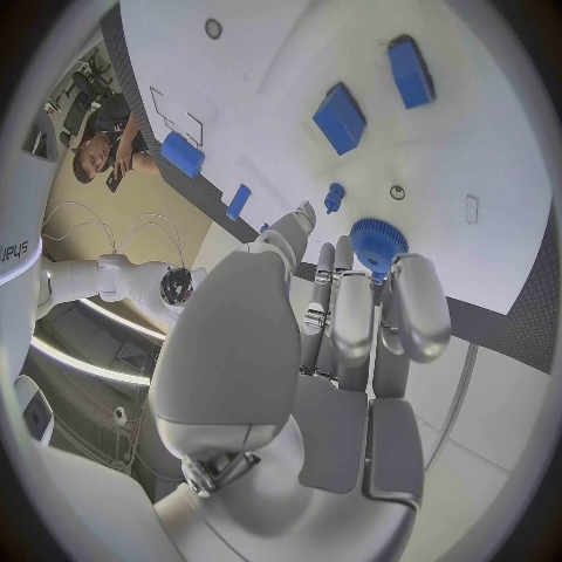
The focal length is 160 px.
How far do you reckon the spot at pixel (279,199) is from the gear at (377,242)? Approx. 122mm.
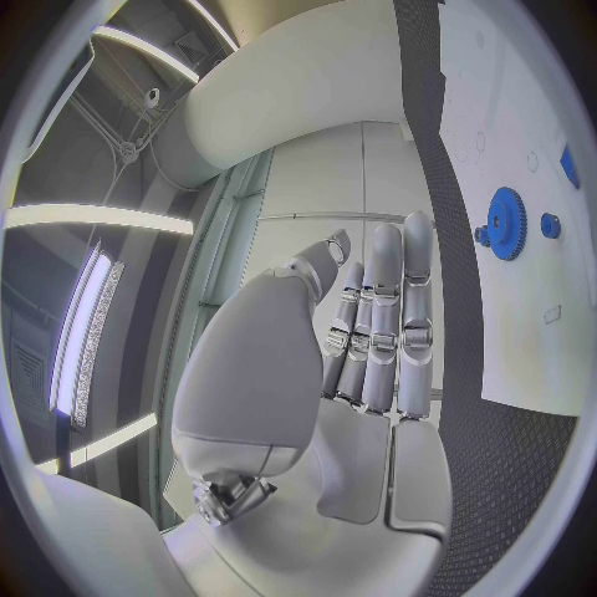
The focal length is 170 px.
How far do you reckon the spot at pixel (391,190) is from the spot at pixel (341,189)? Approx. 368mm.
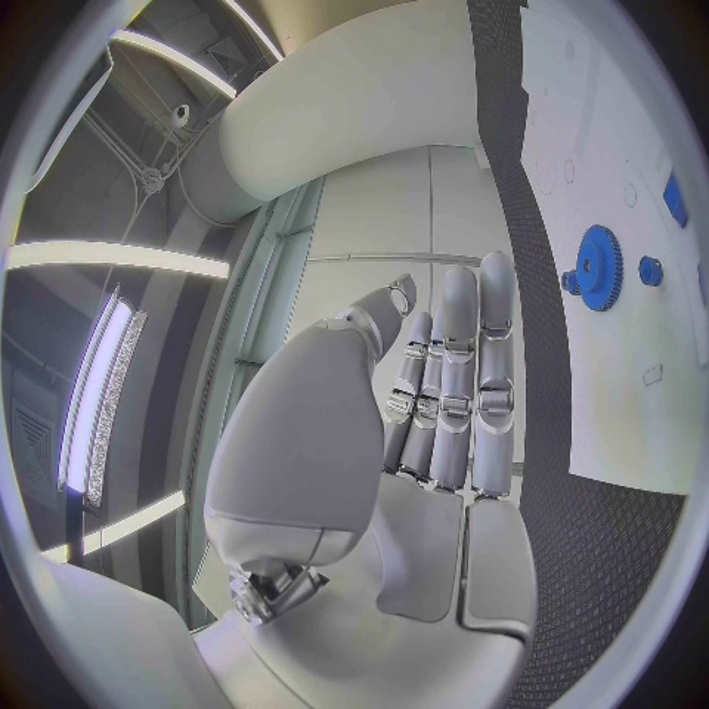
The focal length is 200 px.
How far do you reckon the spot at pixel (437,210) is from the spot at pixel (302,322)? Approx. 1046mm.
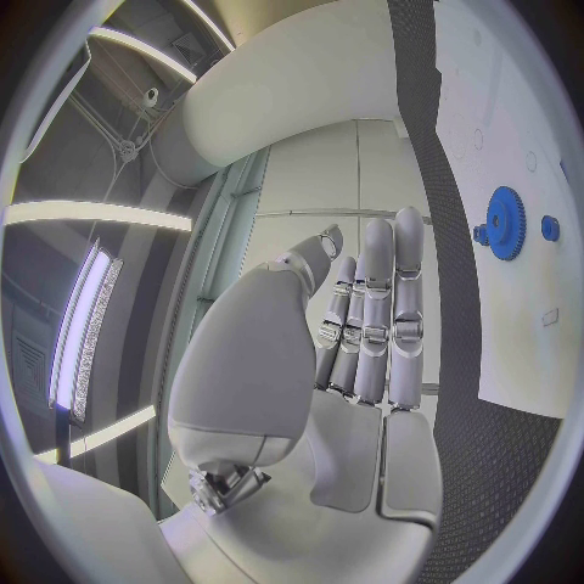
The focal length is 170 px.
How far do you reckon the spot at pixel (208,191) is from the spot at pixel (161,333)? Approx. 1302mm.
